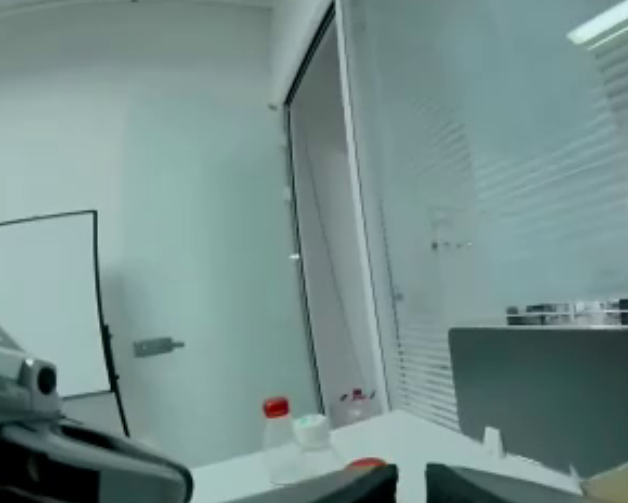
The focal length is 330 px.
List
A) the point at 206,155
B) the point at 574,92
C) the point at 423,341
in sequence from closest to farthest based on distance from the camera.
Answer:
the point at 574,92 → the point at 423,341 → the point at 206,155

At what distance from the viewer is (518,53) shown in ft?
1.608

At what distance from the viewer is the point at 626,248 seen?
32.9 centimetres

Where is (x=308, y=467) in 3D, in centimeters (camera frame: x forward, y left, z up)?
(27.4, 1.5, -20.2)

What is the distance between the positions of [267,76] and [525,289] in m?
2.163

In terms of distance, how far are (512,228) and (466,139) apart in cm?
22.7

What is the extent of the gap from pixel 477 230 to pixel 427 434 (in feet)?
1.589

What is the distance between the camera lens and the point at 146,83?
6.271 ft

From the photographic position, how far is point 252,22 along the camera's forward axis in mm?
2220

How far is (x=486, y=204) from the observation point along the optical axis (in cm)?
60.0

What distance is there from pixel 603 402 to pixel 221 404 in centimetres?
170.2

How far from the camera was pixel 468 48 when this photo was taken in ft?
2.004

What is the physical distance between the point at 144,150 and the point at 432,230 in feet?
5.590

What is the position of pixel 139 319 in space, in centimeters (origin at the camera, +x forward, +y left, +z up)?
(162.8, 89.3, -31.6)

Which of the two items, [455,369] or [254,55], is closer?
[455,369]

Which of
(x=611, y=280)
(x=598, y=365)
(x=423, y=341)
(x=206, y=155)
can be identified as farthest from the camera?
(x=206, y=155)

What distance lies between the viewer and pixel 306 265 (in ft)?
6.380

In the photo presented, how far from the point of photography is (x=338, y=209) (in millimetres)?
2372

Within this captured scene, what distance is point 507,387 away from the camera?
461 millimetres

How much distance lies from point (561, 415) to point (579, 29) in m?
0.625

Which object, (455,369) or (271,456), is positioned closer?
(271,456)

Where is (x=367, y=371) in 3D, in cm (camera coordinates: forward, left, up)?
(210.4, -33.8, -81.5)

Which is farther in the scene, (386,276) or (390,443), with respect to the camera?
(386,276)
